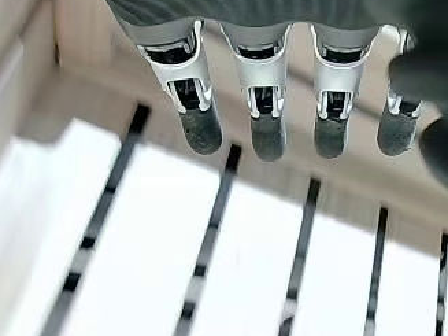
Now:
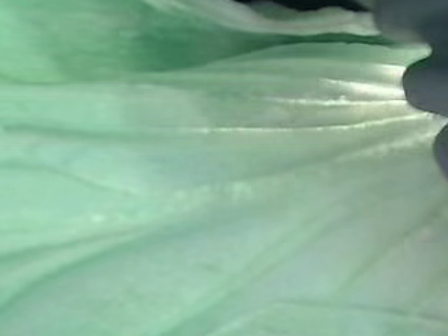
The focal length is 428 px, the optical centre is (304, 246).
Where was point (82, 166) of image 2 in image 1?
out of view
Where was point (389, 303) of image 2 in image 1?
out of view
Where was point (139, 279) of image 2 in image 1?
out of view
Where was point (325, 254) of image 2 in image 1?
out of view
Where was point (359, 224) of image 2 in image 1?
out of view
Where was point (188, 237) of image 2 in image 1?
out of view
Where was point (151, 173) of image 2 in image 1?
out of view
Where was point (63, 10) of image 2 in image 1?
out of view
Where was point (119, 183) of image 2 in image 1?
out of view
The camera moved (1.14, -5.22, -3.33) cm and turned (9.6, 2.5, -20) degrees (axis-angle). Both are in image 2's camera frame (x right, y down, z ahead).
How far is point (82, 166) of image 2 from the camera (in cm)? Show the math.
Match in image 1: out of view, so can't triangulate
Depth ≈ 7.8 cm
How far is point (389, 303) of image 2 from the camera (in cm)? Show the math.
Match in image 1: out of view, so can't triangulate
Depth ≈ 8.6 cm
